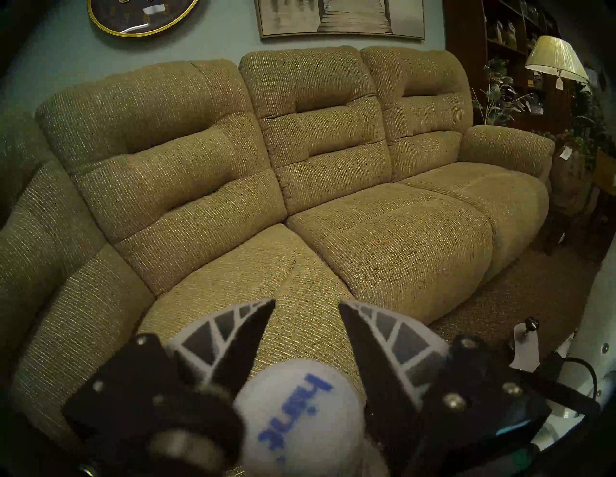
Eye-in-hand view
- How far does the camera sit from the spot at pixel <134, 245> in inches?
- Roughly 24.2 in from the viewpoint.
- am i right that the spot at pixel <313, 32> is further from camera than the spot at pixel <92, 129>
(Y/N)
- Y.
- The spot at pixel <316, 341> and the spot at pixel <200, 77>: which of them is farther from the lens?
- The spot at pixel <200, 77> is more distant.
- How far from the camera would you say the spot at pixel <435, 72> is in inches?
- 43.3 in, roughly.
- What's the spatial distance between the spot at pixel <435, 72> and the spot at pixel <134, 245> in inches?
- 61.7 in
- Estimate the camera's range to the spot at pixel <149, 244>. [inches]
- Looks like 25.0 in.
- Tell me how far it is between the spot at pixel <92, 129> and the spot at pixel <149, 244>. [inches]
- Just about 13.9 in.
